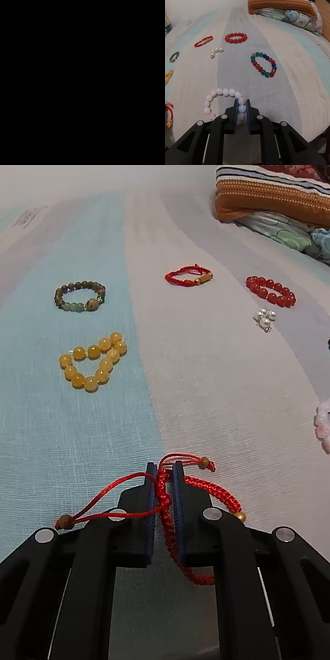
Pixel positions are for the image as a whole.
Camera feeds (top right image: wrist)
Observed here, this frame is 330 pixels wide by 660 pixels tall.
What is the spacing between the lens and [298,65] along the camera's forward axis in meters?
0.176

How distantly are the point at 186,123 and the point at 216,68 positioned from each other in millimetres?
133

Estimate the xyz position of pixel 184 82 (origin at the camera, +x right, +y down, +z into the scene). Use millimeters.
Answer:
(-146, 1, 140)

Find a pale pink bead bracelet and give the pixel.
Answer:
(220, 92)

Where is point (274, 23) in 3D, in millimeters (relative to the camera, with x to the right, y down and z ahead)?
(184, -385, 389)

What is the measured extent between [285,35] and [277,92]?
29.2 cm

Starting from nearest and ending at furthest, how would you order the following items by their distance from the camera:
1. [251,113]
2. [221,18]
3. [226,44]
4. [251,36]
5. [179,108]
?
[251,113]
[179,108]
[226,44]
[251,36]
[221,18]

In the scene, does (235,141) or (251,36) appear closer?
(235,141)

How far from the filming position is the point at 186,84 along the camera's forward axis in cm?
13.8

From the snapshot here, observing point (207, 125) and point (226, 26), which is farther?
point (226, 26)

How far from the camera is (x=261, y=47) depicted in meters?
0.204

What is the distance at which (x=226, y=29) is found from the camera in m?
0.290

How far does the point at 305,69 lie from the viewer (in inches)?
6.71

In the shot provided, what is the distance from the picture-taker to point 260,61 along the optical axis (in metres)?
0.173

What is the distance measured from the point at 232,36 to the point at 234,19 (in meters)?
0.329

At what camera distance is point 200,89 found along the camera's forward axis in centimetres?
13.4

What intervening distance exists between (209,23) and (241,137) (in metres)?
0.654

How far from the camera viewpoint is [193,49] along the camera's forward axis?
0.203 m
